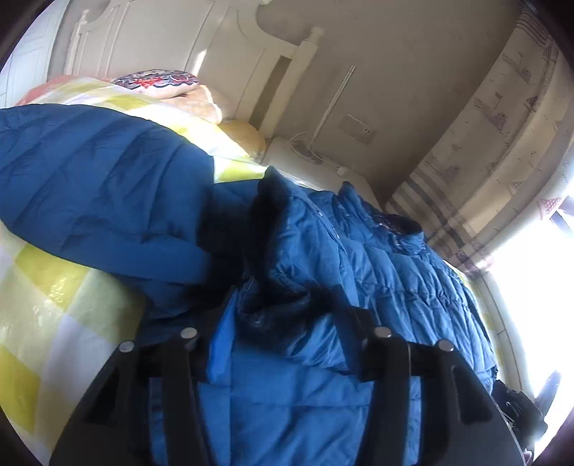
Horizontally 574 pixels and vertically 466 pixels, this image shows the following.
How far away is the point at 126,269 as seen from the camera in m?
0.110

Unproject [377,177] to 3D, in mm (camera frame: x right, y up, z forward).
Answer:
(475, 299, 1062)

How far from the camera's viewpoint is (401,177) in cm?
104.3

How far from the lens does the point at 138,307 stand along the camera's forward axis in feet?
0.434

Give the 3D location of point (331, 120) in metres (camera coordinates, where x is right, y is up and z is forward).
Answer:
(0.205, 0.524, 0.901)

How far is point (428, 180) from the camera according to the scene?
0.740m

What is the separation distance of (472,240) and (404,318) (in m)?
0.508

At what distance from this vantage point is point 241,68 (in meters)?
0.733

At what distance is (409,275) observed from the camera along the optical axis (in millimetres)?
248

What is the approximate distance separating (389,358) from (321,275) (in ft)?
0.229

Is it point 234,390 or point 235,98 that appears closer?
point 234,390

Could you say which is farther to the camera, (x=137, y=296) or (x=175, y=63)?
(x=175, y=63)

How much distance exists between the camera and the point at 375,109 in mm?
838

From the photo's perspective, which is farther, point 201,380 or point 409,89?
point 409,89

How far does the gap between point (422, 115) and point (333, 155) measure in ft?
1.684

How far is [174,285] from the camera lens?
4.89 inches

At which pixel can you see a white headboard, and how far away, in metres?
(251, 64), 0.719 metres

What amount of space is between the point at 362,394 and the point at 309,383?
5.0 centimetres
